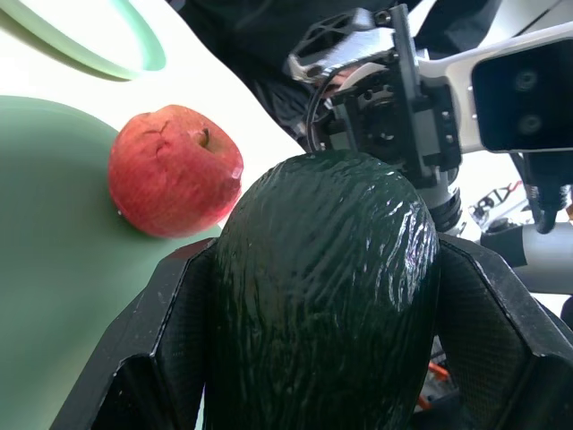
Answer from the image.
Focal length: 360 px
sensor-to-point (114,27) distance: 35.1 cm
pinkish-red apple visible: yes
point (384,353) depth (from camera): 6.7 cm
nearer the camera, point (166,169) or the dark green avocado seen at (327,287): the dark green avocado seen at (327,287)
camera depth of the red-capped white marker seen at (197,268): not in the image
